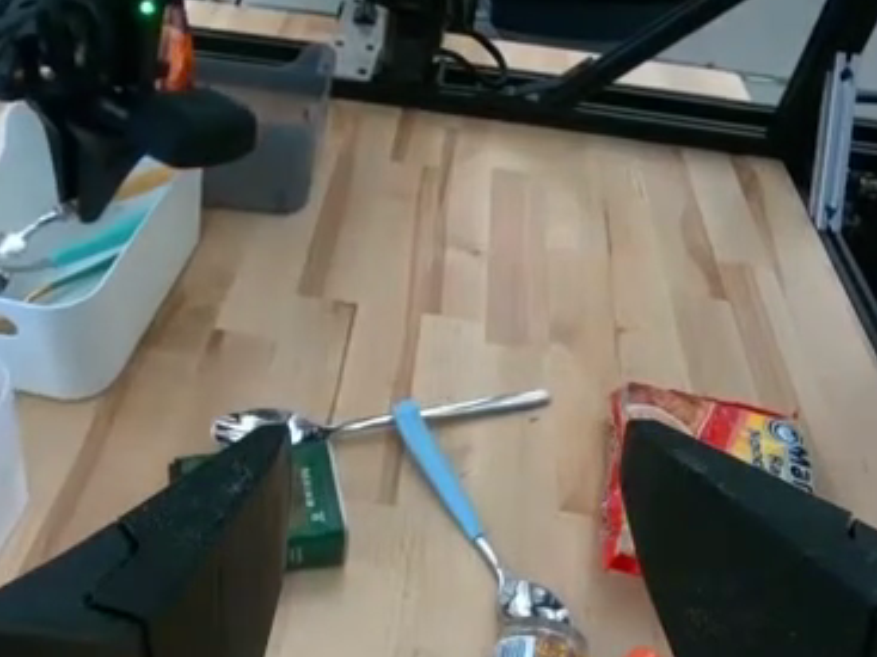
Work out how the tool tip must move in its own frame to touch the green packet at (316, 526). Give it in cm. Answer: 4.5 to the left, 16.3 down and 21.4 forward
